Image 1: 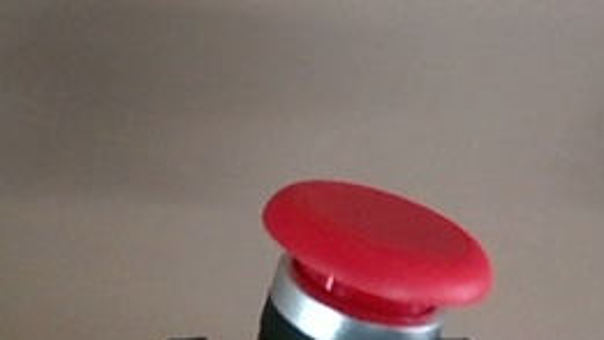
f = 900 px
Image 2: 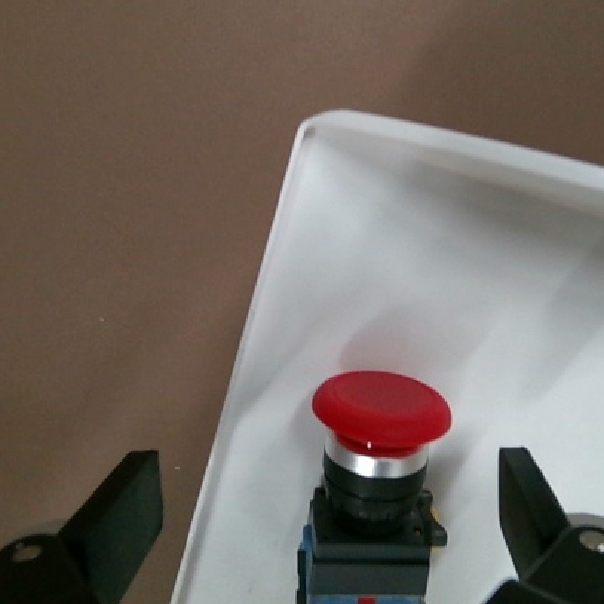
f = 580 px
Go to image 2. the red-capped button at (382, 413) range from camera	16.2 centimeters
